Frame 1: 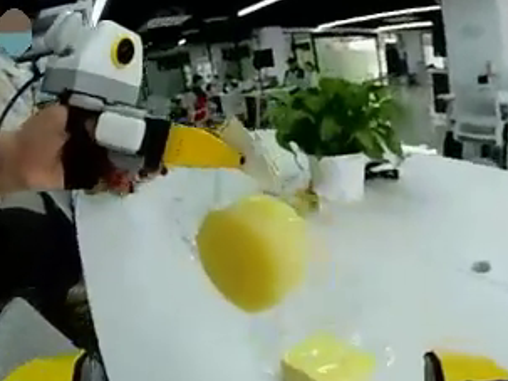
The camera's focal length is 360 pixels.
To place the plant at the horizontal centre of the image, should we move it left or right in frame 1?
left
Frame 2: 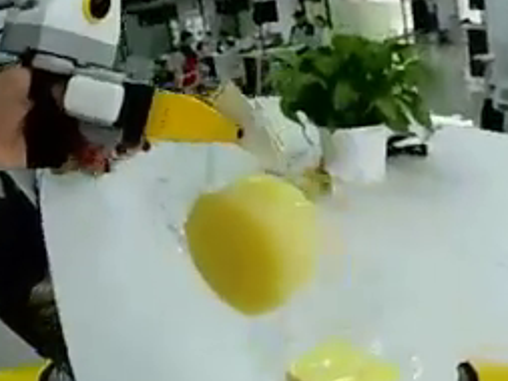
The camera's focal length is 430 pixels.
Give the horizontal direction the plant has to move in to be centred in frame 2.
left
